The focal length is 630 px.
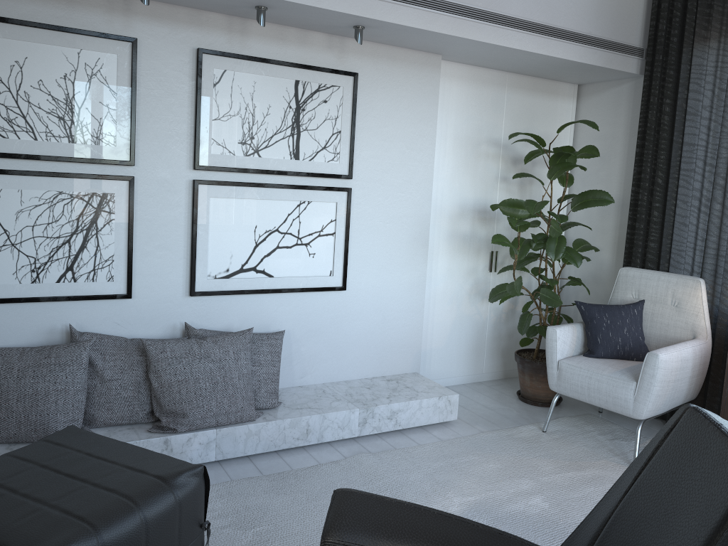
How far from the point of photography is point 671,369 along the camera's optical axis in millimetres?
2767

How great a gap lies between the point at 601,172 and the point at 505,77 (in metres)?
0.84

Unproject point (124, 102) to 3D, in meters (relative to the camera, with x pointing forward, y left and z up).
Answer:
(2.59, 0.99, 0.60)

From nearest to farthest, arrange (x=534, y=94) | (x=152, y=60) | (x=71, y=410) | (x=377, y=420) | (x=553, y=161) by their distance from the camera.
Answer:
(x=71, y=410) < (x=152, y=60) < (x=377, y=420) < (x=553, y=161) < (x=534, y=94)

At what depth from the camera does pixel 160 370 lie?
2.54 m

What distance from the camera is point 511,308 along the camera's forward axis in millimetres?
3965

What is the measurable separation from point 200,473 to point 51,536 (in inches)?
17.0

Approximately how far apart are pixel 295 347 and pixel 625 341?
162 centimetres

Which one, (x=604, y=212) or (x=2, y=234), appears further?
(x=604, y=212)

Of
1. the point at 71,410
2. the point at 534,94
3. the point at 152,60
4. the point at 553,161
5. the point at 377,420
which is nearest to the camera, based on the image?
the point at 71,410

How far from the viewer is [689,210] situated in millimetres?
3271

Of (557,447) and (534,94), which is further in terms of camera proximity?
(534,94)

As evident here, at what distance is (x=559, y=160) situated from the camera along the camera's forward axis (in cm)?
338

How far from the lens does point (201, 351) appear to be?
263cm

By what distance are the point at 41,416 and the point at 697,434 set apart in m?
2.19

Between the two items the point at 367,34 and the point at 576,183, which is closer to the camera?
the point at 367,34

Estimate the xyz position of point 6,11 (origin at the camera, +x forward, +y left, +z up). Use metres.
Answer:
(2.37, 1.35, 0.89)

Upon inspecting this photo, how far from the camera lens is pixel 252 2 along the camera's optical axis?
2.56 m

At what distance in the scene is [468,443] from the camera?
116 inches

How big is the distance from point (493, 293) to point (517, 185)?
0.75m

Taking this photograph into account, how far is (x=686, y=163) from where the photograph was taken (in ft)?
10.7

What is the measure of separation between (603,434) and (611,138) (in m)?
1.75

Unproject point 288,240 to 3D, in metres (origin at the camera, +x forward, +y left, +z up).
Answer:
(3.03, 0.36, 0.03)
